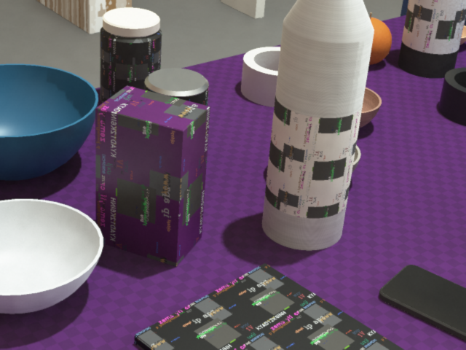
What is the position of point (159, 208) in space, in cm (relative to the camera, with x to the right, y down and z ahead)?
(-7.2, 3.2, 87.3)

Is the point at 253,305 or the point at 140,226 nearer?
the point at 253,305

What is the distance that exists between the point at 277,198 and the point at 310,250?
0.067 m

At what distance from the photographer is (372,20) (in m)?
1.367

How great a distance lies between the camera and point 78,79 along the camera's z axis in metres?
1.076

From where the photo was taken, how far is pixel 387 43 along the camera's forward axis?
1365mm

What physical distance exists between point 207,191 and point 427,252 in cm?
25.6

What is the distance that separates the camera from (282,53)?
0.865 metres

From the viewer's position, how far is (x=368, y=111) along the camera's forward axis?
115.6 centimetres

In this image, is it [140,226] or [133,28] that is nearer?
[140,226]

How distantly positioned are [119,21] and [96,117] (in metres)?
0.320

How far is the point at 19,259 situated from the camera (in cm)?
88.1

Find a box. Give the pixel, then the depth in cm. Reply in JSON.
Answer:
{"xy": [151, 173], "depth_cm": 85.8}

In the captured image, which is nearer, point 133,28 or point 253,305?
point 253,305

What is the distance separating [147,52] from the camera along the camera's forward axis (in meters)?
1.149

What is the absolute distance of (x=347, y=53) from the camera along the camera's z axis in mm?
834

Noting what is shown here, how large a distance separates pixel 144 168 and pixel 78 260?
110 millimetres

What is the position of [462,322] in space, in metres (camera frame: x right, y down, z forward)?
(0.216, 0.139, 0.841)
